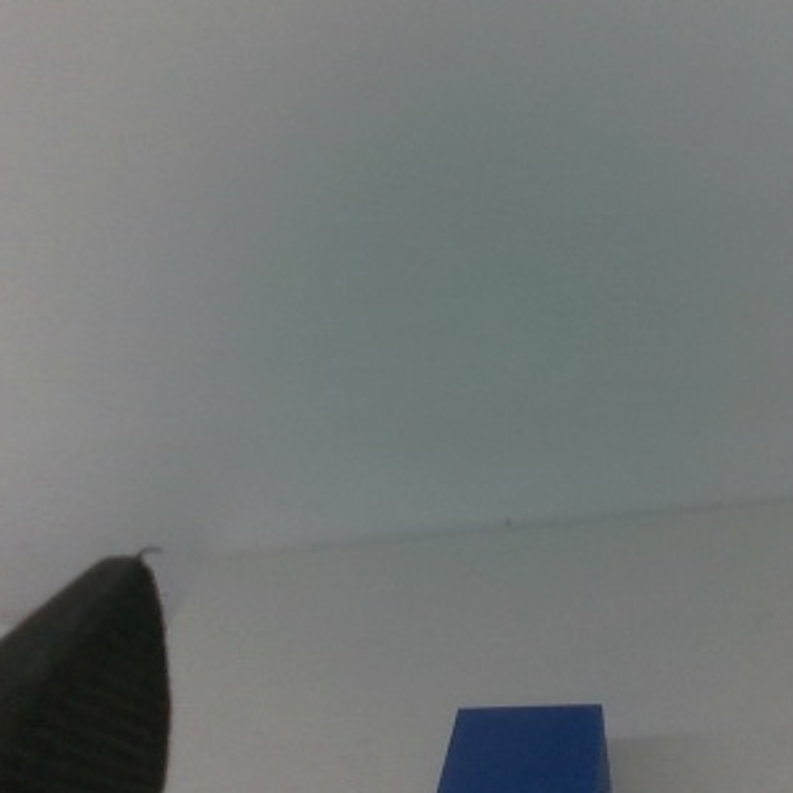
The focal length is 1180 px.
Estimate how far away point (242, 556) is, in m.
0.671
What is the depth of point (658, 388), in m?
0.633
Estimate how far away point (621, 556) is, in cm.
61.4
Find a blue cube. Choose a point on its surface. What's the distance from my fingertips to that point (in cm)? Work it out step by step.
Where the fingertips would meet: at (525, 636), depth ≈ 11.9 cm
Blue cube: at (524, 755), depth ≈ 38.2 cm
Forward = object depth − fingertip depth = 38.2 − 11.9 = 26.3 cm
Right of the fingertips ≈ 0.9 cm
Down from the fingertips ≈ 10.6 cm
Distance = √(forward² + right² + down²) = √(26.3² + 0.9² + 10.6²) = 28.4 cm
